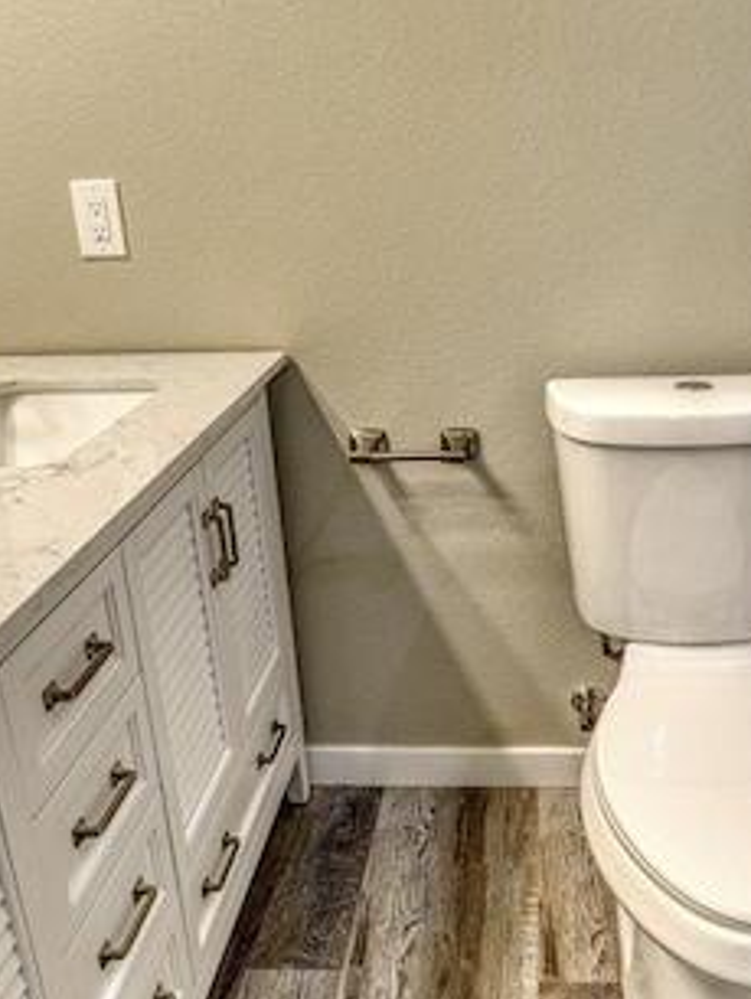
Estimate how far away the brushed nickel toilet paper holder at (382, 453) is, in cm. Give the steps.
Endpoints: (346, 444), (481, 444)
Real size ≈ 23.0 cm
Size in pixels = 481 − 346 = 135 px
Focal length ≈ 970 px
Distance from the camera = focal length × real size / size in pixels = 970 × 23.0 / 135 = 165.3 cm
